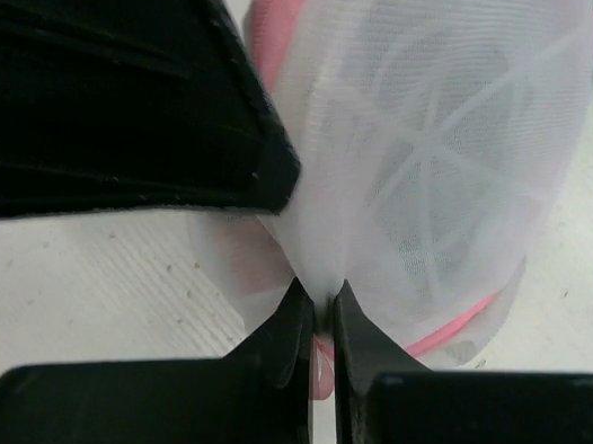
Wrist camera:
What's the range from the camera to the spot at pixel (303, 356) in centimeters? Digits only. 8.5
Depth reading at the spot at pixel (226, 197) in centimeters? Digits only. 8.5
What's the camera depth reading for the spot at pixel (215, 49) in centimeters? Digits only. 6.9
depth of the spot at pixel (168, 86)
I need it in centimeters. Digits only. 6.8
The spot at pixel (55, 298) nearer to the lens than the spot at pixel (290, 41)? no
